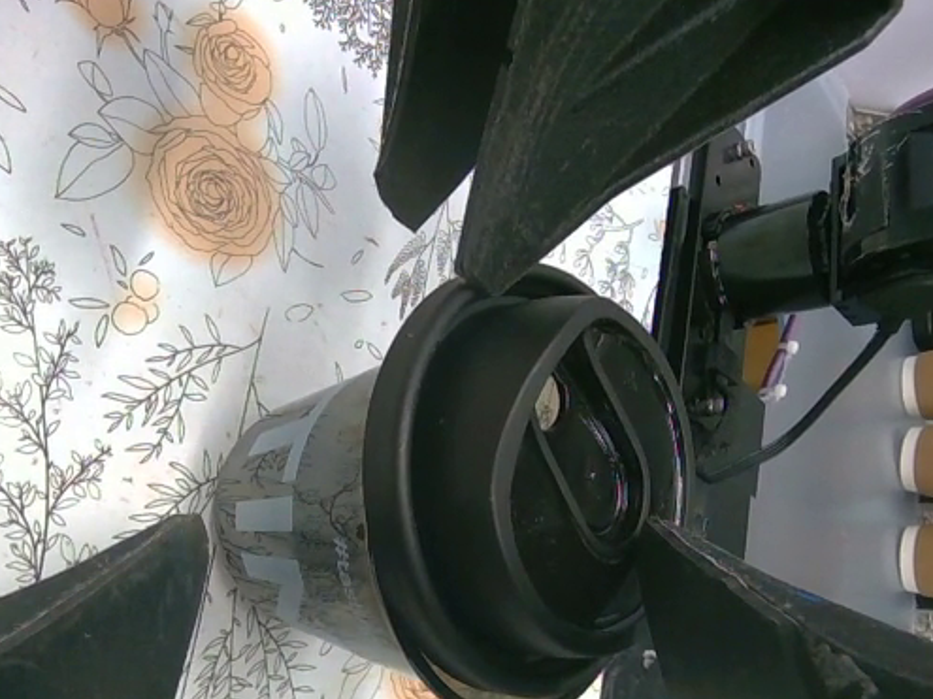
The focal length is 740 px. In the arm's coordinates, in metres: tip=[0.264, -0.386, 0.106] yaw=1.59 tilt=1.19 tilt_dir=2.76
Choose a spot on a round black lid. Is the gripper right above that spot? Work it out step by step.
Round black lid: at (528, 485)
Where the gripper would land: (421, 535)
Error right in the picture: about 0.003 m
Error up in the picture: about 0.009 m
Picture right, in the arm's axes = (cos(yaw), sin(yaw)) = (cos(1.59), sin(1.59)) = (-0.019, 1.000)
Picture up, in the arm's axes = (-sin(yaw), cos(yaw)) = (-1.000, -0.019)
Move = error right * picture right + error up * picture up = 0.003 * (-0.019, 1.000) + 0.009 * (-1.000, -0.019) = (-0.009, 0.003) m
New position = tip + move = (0.264, -0.386) + (-0.009, 0.003) = (0.255, -0.383) m
Length of the move = sqrt((-0.009)^2 + 0.003^2) = 0.009 m
Lined up (within 0.02 m)? 0.009 < 0.02, so yes
